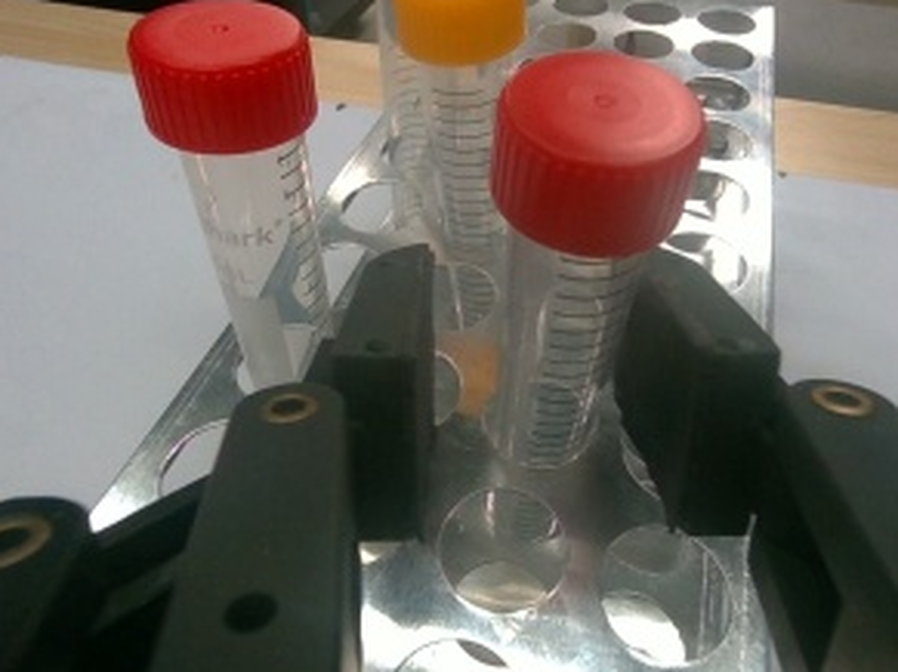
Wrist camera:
need width of the red cap near (217,50)
Answer in a sentence.
=> I'd estimate 0.8 in.
